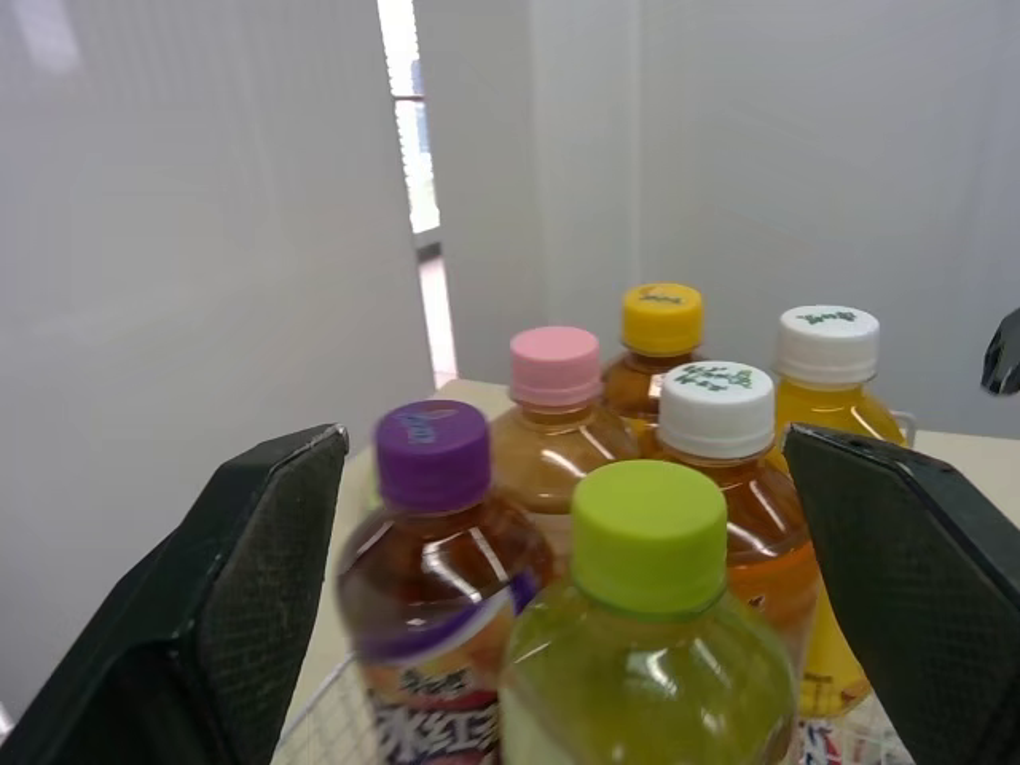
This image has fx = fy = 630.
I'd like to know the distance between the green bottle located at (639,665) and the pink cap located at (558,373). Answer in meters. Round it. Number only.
0.11
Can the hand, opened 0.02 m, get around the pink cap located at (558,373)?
no
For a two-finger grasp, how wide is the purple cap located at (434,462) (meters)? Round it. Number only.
0.03
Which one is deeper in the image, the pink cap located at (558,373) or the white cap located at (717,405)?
pink cap
